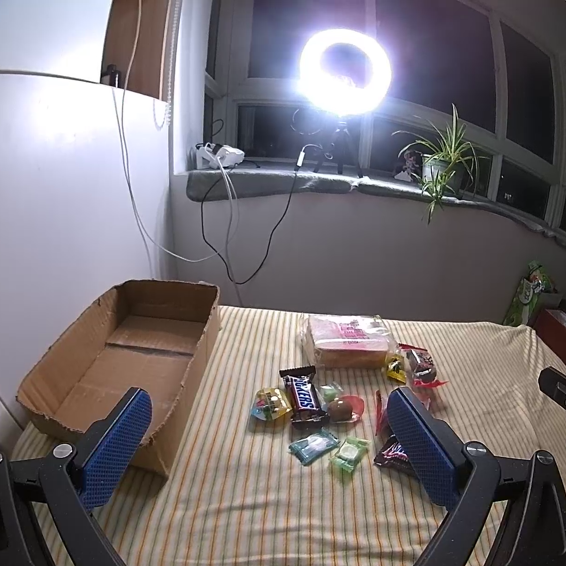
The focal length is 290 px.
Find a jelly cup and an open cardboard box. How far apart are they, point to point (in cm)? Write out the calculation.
Jelly cup: at (272, 405), depth ≈ 27.6 cm
Open cardboard box: at (122, 365), depth ≈ 32.2 cm
Gap in the image plane ≈ 19.1 cm
Depth gap = 32.2 - 27.6 = 4.6 cm
Total distance = √(gap in the image plane² + depth gap²) = √(19.1² + 4.6²) = 19.6 cm
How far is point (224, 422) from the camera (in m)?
0.272
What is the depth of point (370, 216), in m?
0.681
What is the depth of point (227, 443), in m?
0.248
